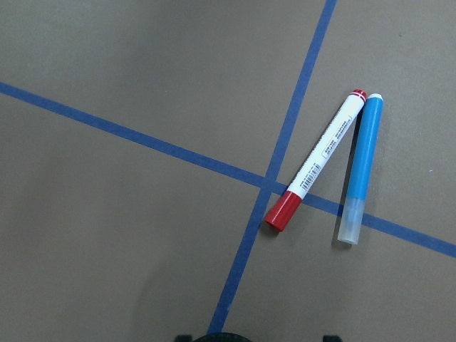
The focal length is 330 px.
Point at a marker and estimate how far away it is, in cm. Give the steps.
Pixel: (278, 217)
Endpoints: (310, 154), (325, 164)
Size in the image = √((325 − 310)² + (164 − 154)²) = 18 px
Real size ≈ 1.5 cm
Distance = focal length × real size / size in the image = 330 × 1.5 / 18 = 27.5 cm
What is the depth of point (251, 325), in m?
0.248
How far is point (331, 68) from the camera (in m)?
0.309
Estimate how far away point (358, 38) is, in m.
0.318
